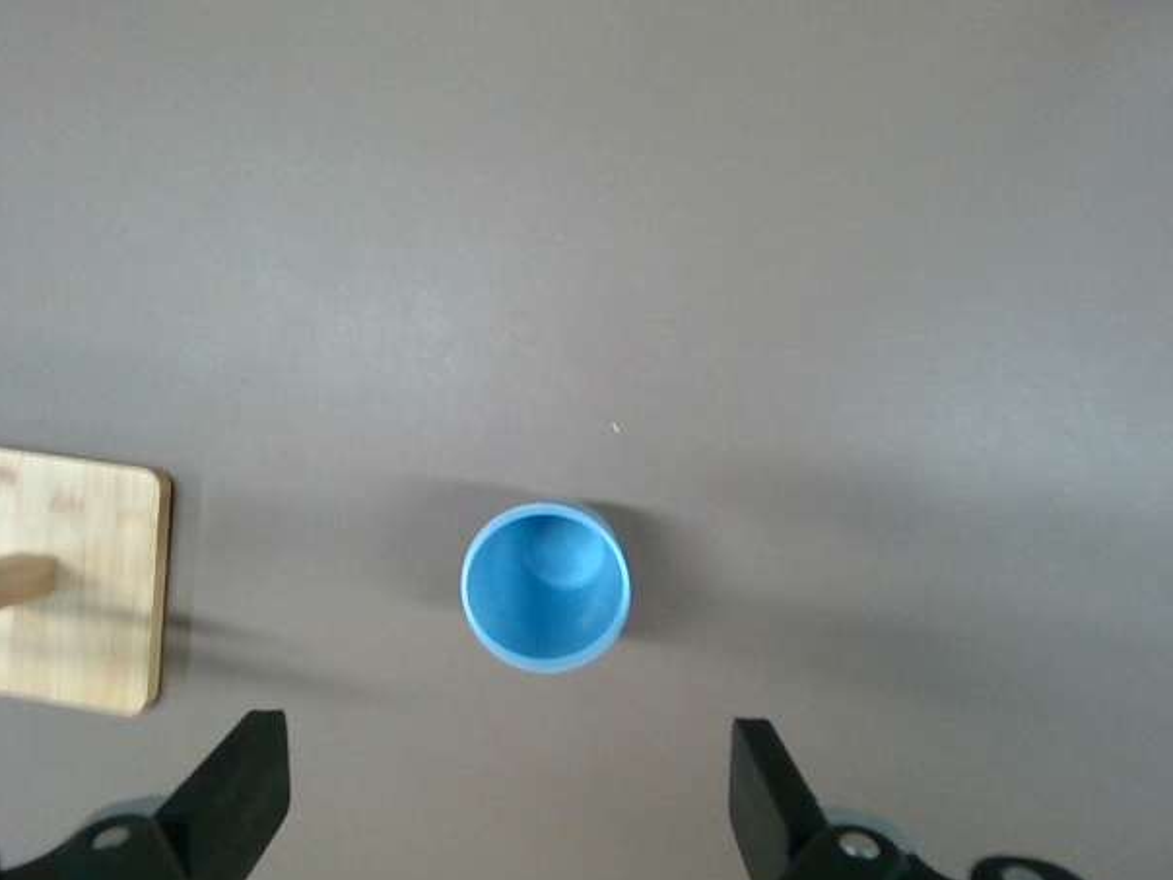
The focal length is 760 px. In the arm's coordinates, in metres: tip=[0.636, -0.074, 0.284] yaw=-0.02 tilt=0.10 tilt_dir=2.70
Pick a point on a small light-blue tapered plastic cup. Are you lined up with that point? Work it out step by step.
Small light-blue tapered plastic cup: at (544, 574)
Going straight down, the gripper lands at: (586, 554)
Offset right in the picture ≈ -0.026 m
Offset up in the picture ≈ -0.012 m
Picture right, in the arm's axes = (cos(yaw), sin(yaw)) = (cos(-0.02), sin(-0.02)) = (1.000, -0.020)
Picture up, in the arm's axes = (-sin(yaw), cos(yaw)) = (0.020, 1.000)
Move = offset right × picture right + offset up × picture up = -0.026 × (1.000, -0.020) + (-0.012) × (0.020, 1.000) = (-0.026, -0.011) m
Goal = tip + move = (0.636, -0.074) + (-0.026, -0.011) = (0.610, -0.085) m
Length of the move = √((-0.026)² + (-0.011)²) = 0.028 m
Lined up (within 0.02 m)? 0.028 ≥ 0.02, so no
